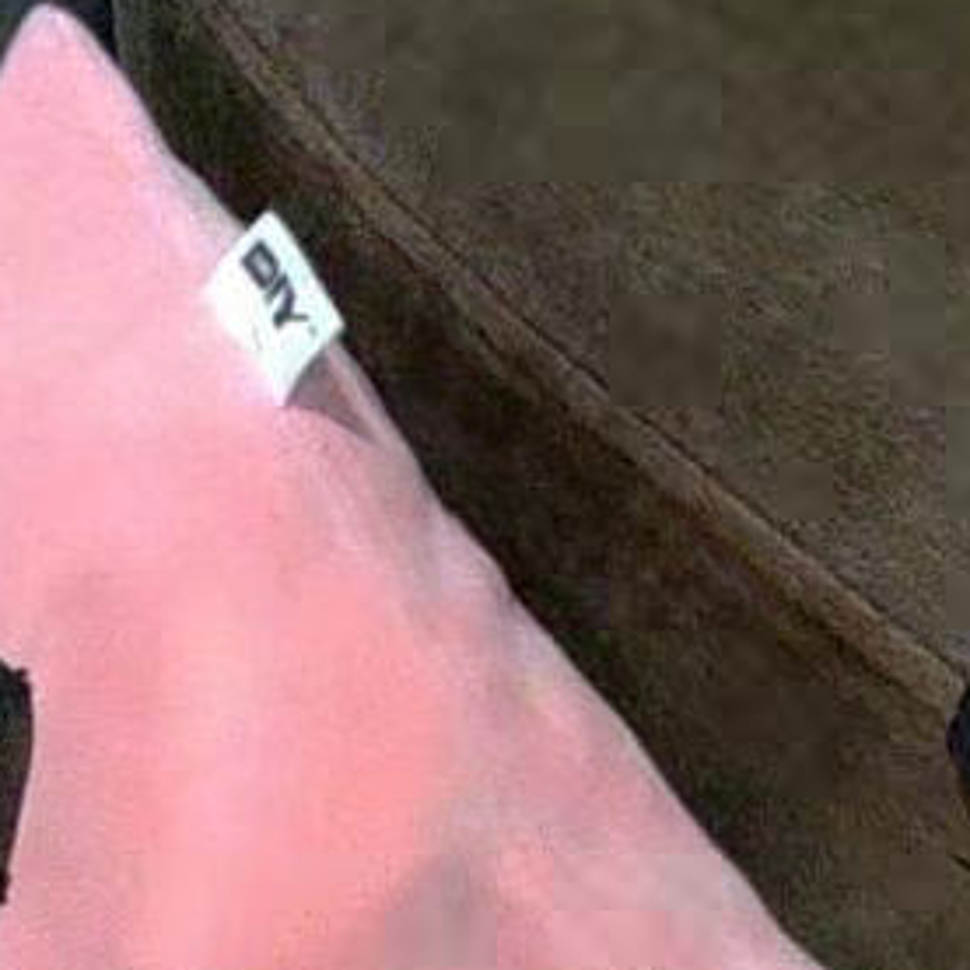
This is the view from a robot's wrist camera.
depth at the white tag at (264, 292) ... 210 millimetres.
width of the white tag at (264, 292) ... 15 millimetres.
